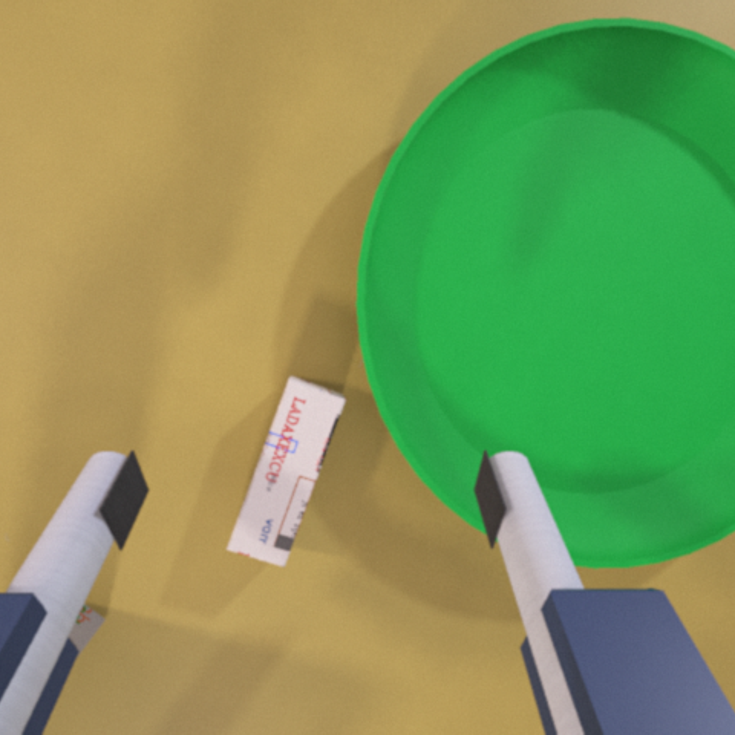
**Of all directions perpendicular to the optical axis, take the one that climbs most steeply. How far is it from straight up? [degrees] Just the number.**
82

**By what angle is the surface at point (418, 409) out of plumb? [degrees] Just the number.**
64

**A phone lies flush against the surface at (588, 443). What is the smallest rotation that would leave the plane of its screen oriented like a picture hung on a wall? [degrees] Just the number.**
90

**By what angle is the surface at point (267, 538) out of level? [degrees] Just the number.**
0

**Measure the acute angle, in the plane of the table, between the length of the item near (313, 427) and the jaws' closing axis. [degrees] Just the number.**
70

